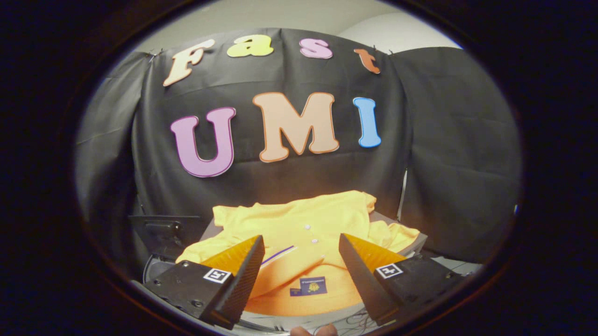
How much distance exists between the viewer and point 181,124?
0.45 metres

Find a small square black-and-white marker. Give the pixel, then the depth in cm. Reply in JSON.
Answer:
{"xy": [217, 275], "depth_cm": 5.8}

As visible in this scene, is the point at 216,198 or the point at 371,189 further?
the point at 371,189

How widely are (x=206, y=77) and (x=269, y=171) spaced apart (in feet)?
1.84

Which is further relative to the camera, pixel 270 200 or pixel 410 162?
pixel 410 162

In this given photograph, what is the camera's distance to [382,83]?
632 mm

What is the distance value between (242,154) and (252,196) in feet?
0.63

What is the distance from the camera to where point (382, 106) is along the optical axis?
655mm

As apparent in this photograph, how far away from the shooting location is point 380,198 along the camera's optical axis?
2.511 ft

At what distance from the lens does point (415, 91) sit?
0.62 meters

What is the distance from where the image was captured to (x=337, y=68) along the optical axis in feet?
1.81

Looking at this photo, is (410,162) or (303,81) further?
(410,162)

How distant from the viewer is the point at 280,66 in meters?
0.49

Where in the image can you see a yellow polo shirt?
[299,224]

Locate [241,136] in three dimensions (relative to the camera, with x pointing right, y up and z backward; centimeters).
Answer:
(-22.6, 15.9, -52.4)

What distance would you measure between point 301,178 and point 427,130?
0.81m

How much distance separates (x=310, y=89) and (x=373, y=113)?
1.092 ft

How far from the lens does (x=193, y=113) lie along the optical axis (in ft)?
1.48

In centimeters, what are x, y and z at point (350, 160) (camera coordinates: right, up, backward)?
(21.7, 6.9, -65.7)
